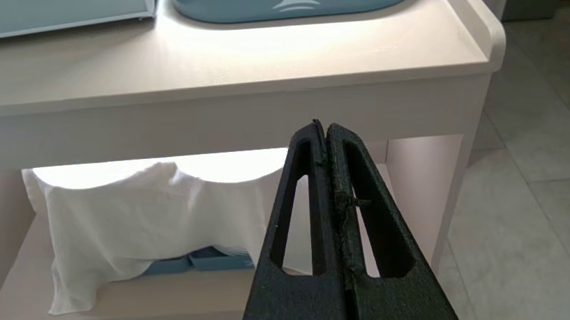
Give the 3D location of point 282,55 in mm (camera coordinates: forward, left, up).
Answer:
(507, 3, 116)

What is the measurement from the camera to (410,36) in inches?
20.17

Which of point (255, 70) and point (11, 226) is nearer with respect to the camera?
point (255, 70)

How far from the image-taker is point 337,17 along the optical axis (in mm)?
560

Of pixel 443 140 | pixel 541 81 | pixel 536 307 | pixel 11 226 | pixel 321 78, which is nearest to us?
pixel 321 78

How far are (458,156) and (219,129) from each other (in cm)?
29.9

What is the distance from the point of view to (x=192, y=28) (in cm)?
56.8

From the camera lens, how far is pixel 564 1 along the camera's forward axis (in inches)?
85.54

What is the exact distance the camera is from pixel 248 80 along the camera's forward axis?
0.48m

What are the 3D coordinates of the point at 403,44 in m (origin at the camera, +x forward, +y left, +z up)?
(0.498, -0.129, 0.125)

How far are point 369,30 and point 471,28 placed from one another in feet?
0.36

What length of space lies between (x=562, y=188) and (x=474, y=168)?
0.895 ft

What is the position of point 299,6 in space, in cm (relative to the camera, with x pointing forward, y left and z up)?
(55.3, -1.7, 18.5)

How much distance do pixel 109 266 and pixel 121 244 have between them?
0.07 m

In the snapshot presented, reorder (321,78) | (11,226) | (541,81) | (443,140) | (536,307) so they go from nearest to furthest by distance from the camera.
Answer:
(321,78) < (443,140) < (11,226) < (536,307) < (541,81)

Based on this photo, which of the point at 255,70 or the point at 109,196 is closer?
the point at 255,70

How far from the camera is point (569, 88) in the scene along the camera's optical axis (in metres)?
1.75

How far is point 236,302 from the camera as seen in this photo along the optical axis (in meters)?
0.83

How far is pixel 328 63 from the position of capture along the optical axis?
0.49 meters

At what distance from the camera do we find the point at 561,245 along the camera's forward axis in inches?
51.31

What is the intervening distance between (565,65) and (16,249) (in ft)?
6.56

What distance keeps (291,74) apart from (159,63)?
155 millimetres
